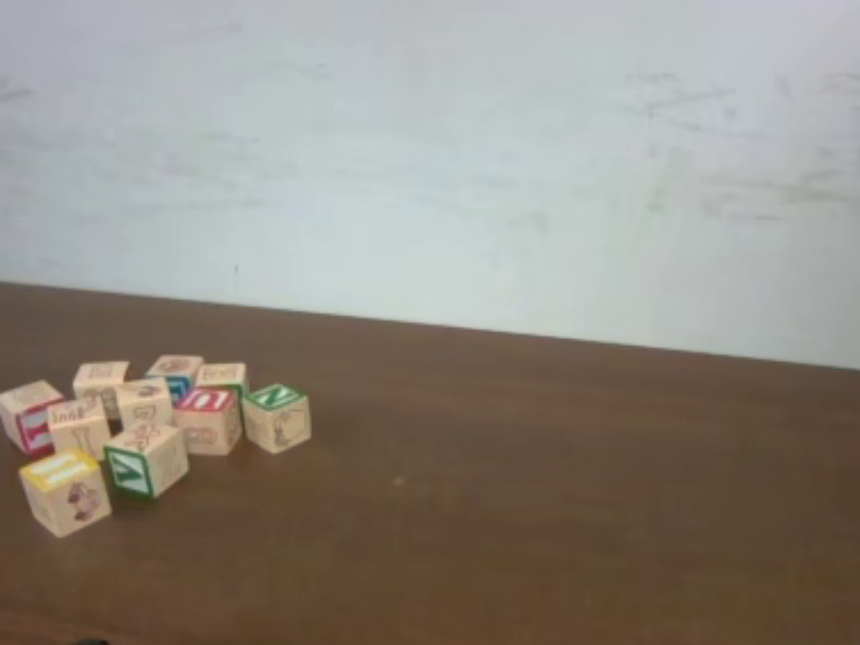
Tell me if the green-N block near 275,412 is wider than 1 in. True or false?
True
Width of the red-n block near 209,417 greater than 0.8 in? True or false?
True
Tell which is farther away: the red-n block near 209,417 or the yellow-faced block near 65,490.
red-n block
Depth to the green-N block near 275,412, please. Report lengths in inches. Round it. Just the number.
18
How far away does the green-lettered block near 142,465 sit from the point where this was shot in inches? Round it. Just the number.
16
